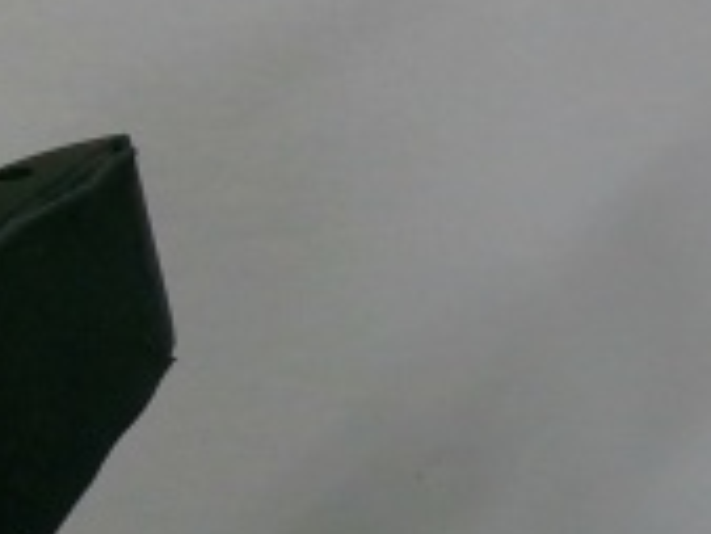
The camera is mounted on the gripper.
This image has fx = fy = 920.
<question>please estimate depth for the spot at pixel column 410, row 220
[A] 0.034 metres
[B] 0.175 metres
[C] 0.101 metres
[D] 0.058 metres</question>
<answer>B</answer>
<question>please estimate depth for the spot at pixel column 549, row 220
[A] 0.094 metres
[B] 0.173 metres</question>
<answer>B</answer>
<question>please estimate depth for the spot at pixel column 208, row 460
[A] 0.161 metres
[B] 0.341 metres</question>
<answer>A</answer>
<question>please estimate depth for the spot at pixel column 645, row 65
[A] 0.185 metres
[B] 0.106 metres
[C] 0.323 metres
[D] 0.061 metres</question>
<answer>A</answer>
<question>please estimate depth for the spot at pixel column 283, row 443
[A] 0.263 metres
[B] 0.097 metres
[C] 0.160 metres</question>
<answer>C</answer>
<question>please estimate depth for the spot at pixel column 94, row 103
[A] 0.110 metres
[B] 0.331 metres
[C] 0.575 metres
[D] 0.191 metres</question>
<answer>D</answer>
